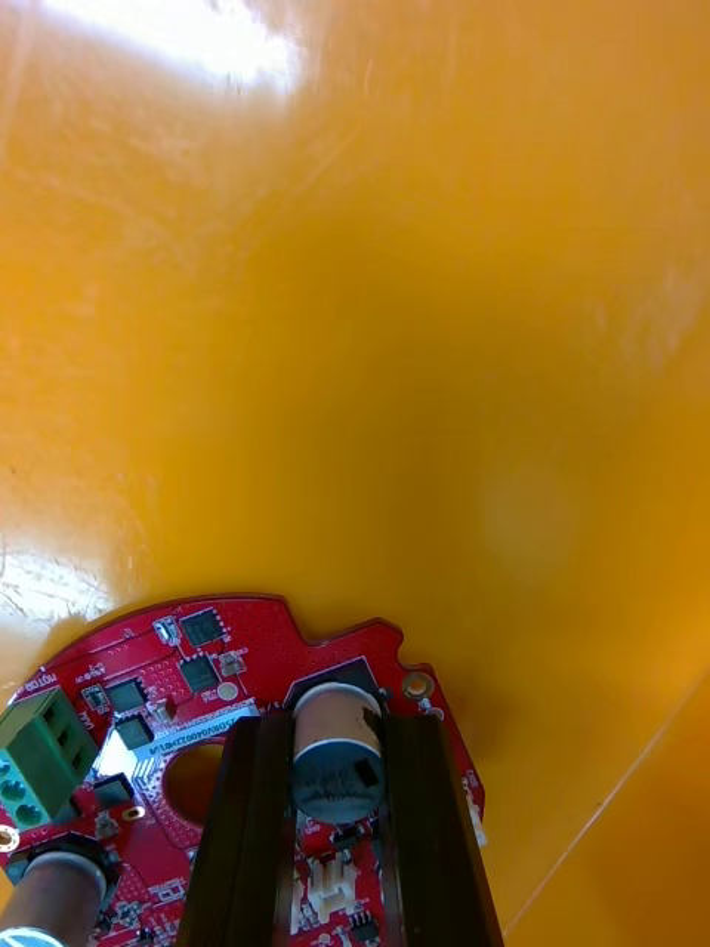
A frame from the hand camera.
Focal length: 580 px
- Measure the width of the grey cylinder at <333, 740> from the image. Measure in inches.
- 0.5 in.
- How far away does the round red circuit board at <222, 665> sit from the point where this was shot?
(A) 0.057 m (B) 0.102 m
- (B) 0.102 m
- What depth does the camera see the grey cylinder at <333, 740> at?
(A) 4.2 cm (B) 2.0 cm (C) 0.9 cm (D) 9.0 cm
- (D) 9.0 cm
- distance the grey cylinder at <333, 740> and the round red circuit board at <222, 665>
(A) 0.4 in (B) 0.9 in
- (B) 0.9 in
